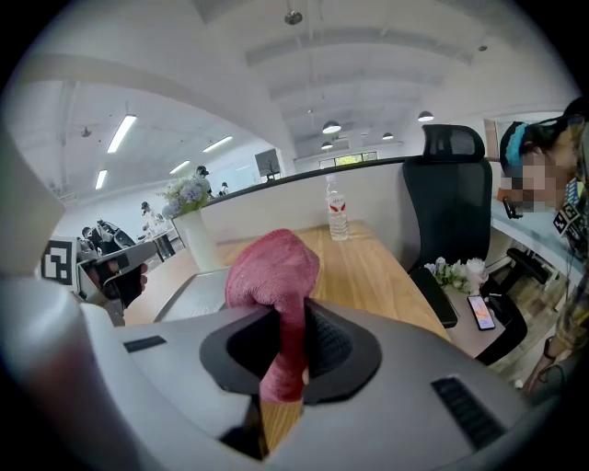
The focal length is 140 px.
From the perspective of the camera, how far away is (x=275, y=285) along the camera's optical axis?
9.2cm

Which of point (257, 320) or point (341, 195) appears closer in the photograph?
point (257, 320)

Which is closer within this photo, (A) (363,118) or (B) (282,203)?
(B) (282,203)

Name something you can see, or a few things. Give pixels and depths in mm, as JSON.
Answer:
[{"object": "box", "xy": [190, 295], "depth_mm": 238}, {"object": "cloth", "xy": [271, 271], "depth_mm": 100}]

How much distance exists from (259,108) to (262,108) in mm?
293

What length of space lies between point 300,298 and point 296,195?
567 millimetres

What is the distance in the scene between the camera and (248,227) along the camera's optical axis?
0.72 meters

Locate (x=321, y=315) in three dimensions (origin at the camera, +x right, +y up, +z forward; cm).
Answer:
(1.5, -5.1, 7.6)

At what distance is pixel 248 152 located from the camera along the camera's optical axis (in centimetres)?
449.1

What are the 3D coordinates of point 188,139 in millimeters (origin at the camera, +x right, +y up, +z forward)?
(-3434, 2931, 3286)

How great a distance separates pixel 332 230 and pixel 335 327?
1.446 feet

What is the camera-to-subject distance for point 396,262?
298 millimetres

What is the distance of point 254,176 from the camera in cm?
480.9

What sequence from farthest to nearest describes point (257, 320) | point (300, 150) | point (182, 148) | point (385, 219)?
point (300, 150) → point (182, 148) → point (385, 219) → point (257, 320)

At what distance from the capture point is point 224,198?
0.69 m

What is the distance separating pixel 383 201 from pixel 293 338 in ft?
2.16

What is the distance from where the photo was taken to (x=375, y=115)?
12.675ft

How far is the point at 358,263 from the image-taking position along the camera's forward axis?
1.115ft
